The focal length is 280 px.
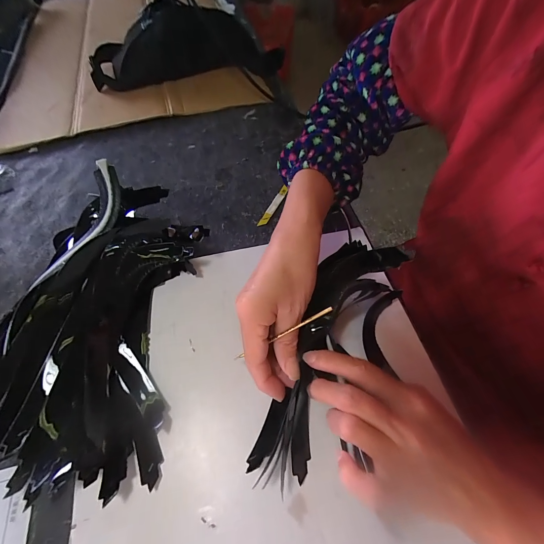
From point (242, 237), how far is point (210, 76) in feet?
1.402

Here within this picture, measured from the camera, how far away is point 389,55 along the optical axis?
24.9 cm

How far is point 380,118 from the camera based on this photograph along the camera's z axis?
0.969 feet

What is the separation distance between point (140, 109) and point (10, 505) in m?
0.571

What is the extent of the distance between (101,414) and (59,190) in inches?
13.29

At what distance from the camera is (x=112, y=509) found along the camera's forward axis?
8.29 inches

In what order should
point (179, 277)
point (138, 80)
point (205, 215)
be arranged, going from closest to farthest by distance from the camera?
point (179, 277) → point (205, 215) → point (138, 80)

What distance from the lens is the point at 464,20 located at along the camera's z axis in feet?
0.693

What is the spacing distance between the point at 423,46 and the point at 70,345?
39.7 cm

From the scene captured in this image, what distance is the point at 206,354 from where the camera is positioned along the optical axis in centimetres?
27.3

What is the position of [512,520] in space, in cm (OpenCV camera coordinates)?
(14.7, 15.2, 17.0)

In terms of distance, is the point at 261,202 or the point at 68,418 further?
the point at 261,202

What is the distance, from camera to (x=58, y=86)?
22.19 inches

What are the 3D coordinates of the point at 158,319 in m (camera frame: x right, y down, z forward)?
(-0.118, 0.049, 0.289)

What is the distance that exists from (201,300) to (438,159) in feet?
5.330

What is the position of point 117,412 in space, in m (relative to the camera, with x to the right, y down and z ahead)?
(-0.132, 0.120, 0.237)

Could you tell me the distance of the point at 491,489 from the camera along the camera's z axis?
17.4 centimetres

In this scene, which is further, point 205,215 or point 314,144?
point 205,215

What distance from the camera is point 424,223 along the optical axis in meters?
0.352

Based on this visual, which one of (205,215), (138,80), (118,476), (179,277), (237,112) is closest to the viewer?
(118,476)

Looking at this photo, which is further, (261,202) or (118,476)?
(261,202)

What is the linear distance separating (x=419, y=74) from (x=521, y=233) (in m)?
0.167

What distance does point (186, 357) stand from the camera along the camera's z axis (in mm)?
271
